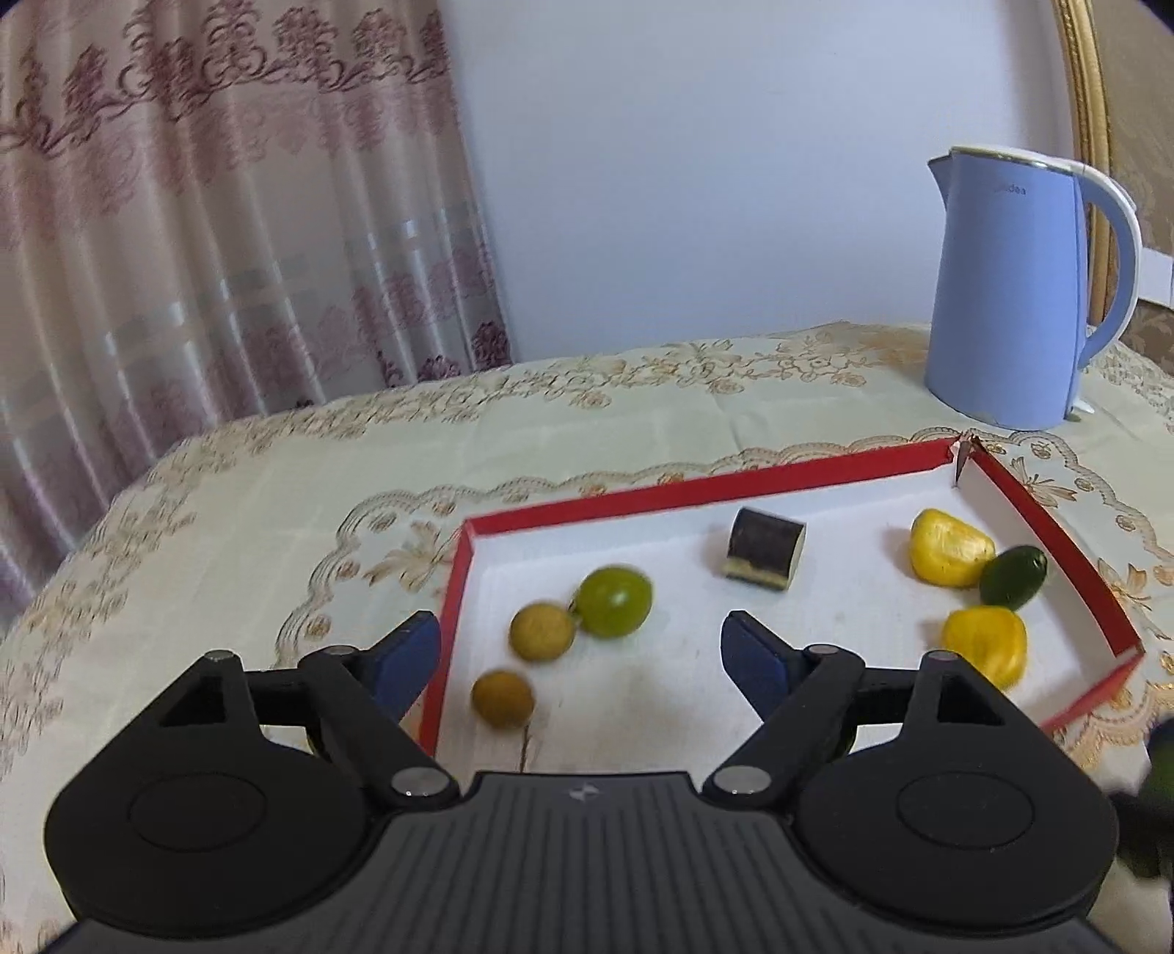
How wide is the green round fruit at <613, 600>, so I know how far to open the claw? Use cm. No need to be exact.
4 cm
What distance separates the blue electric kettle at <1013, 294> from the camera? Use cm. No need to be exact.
31 cm
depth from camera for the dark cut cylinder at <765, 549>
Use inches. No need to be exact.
10 in
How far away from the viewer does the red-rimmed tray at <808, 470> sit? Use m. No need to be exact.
0.30 m
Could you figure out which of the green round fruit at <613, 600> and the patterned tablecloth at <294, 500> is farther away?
The patterned tablecloth
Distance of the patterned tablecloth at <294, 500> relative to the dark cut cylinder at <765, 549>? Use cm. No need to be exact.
37 cm
